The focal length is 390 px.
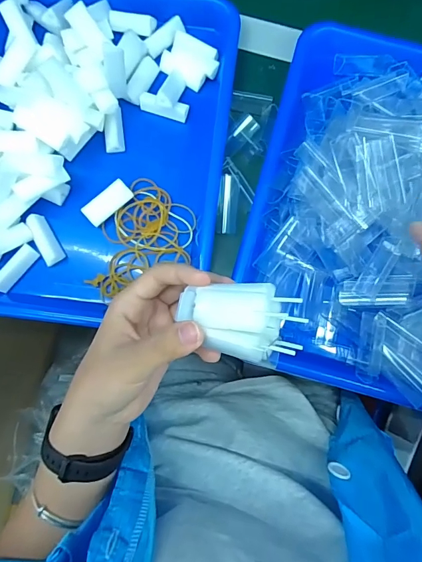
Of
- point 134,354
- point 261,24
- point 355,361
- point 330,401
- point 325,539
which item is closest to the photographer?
point 134,354

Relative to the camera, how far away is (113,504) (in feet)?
0.908

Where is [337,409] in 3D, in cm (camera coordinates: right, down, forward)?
(15.8, 15.8, 48.7)

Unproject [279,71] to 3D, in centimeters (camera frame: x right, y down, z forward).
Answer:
(7.1, -21.6, 38.3)

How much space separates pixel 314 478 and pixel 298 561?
13.7 centimetres

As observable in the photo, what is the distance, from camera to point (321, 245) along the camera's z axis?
336 mm

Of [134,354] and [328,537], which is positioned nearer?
[134,354]

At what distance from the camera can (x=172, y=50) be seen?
366 mm

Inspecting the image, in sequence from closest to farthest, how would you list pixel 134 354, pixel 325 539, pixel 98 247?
pixel 134 354 < pixel 325 539 < pixel 98 247

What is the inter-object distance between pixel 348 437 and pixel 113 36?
463 mm

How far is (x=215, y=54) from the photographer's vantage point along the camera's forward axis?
1.205 feet

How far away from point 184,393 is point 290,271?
0.791ft

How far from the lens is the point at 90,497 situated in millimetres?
304

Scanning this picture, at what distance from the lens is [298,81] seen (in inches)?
13.97

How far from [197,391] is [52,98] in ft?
1.188

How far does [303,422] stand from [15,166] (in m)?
0.393

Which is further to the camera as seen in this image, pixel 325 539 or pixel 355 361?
pixel 355 361

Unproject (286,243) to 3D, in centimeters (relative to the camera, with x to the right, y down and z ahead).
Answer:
(6.6, -3.3, 33.7)

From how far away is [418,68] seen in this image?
0.363 meters

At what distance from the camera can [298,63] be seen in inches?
14.00

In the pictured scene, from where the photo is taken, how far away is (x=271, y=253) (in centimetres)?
33.9

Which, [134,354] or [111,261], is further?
[111,261]

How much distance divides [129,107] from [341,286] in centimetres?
26.3
